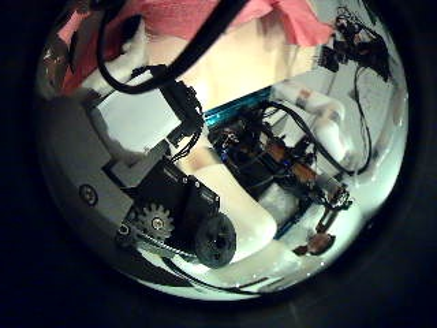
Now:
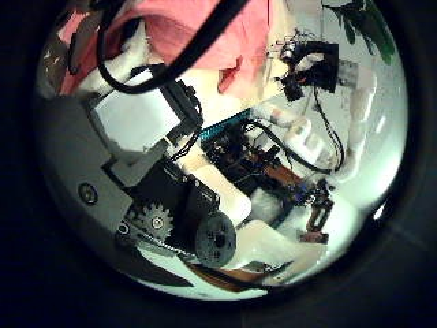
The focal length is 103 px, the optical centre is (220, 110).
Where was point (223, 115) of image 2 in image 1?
[238, 93]
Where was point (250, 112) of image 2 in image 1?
[271, 93]
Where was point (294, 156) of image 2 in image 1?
[322, 151]
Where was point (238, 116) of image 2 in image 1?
[256, 97]
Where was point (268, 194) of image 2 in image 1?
[283, 191]
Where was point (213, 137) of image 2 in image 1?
[225, 122]
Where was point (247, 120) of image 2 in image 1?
[267, 103]
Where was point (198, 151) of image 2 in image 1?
[201, 142]
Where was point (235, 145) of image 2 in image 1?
[251, 133]
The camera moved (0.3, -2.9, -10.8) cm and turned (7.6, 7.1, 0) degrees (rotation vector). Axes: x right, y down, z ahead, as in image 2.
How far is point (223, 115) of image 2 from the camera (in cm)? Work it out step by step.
In image 1: (238, 93)
Lens distortion: small
With the camera's turn undone = (238, 93) rotated by (-7.6, -7.1, 0) degrees = (225, 107)
Disparity in y = 107 − 115 = -8 px, too small to triangulate
Depth ≈ 39.2 cm
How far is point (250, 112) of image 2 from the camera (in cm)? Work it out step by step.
In image 1: (271, 93)
Lens distortion: small
With the camera's turn undone = (271, 93) rotated by (-7.6, -7.1, 0) degrees = (255, 107)
Disparity in x = 255 − 250 = 5 px, too small to triangulate
Depth ≈ 58.8 cm
